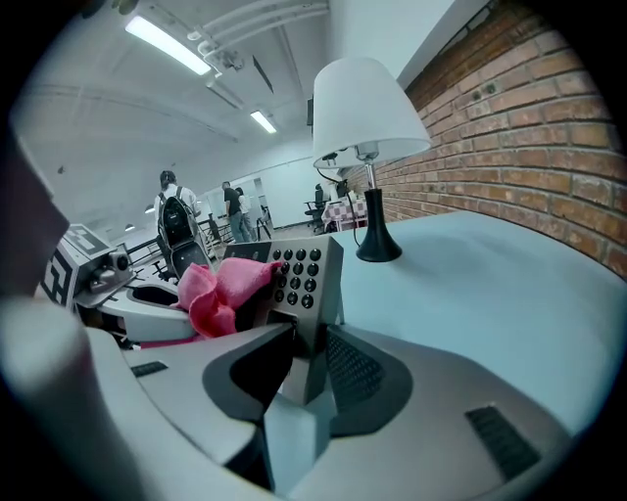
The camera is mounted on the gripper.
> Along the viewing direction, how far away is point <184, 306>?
It's 111 mm away.
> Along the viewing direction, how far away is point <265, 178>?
It's 3982 mm away.
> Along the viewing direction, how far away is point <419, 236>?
It's 333 mm away.
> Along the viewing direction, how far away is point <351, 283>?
It's 241 mm away.
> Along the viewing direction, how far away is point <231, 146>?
It's 3552 mm away.
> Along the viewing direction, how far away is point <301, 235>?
It's 3618 mm away.
